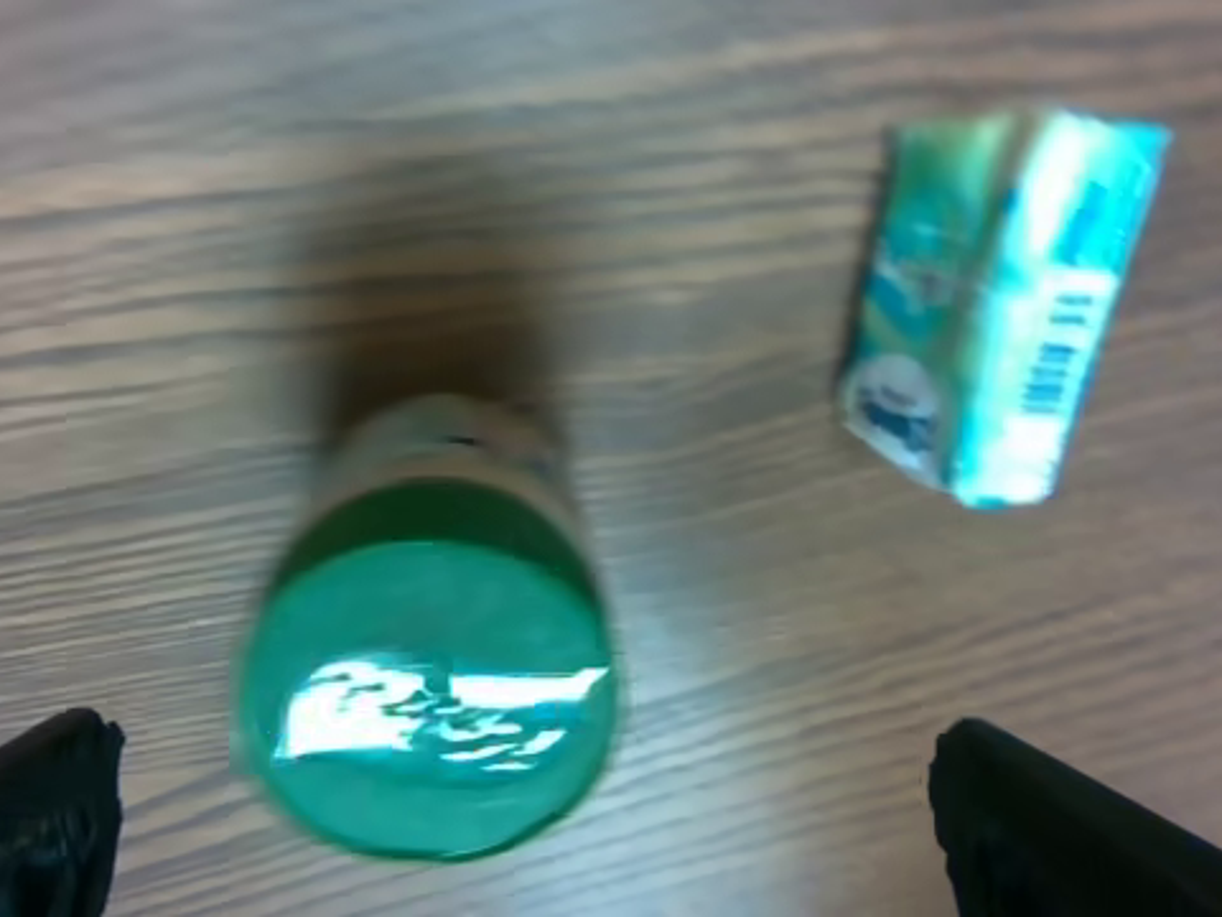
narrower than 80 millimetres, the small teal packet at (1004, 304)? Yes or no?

Yes.

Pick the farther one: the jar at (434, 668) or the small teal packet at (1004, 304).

The small teal packet.

